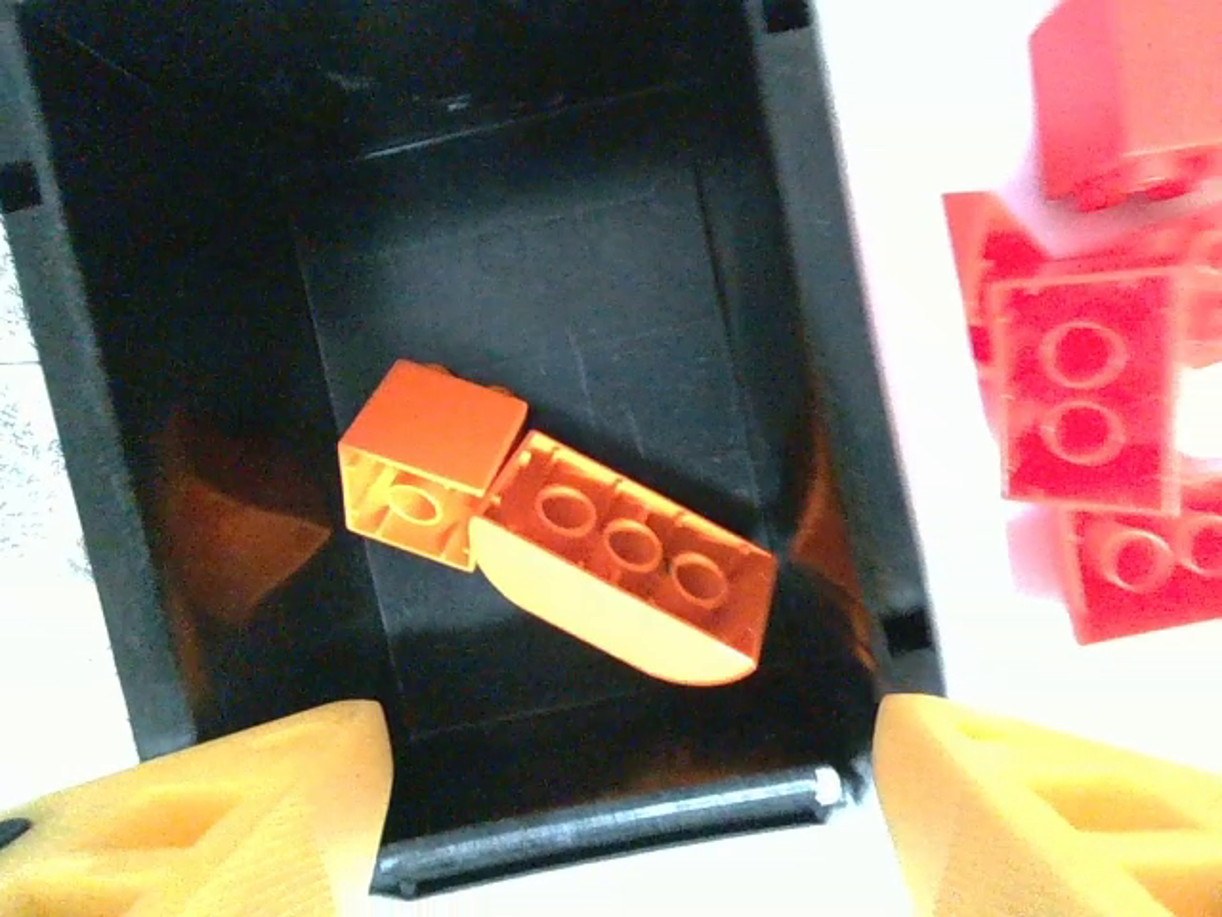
1. Which way does the orange lego at (x=426, y=447) need to move, left or right, to be horizontally centred in the photo?
right
2. Compared to the black container at (x=569, y=201), which way vertically is the orange lego at (x=426, y=447) in the image, down or up?
down
3. Is the orange lego at (x=426, y=447) too wide for a parallel gripper with a 7 centimeters stroke? Return a boolean.
false
